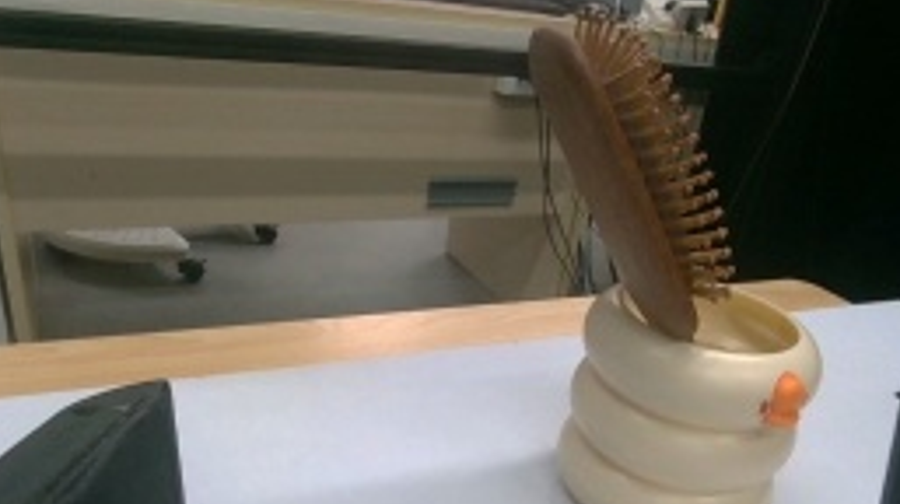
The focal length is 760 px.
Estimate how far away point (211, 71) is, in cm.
131.1
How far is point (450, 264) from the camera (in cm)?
225.4
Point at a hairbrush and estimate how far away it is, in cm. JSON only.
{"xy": [614, 110], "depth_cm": 25.4}
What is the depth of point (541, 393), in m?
0.454
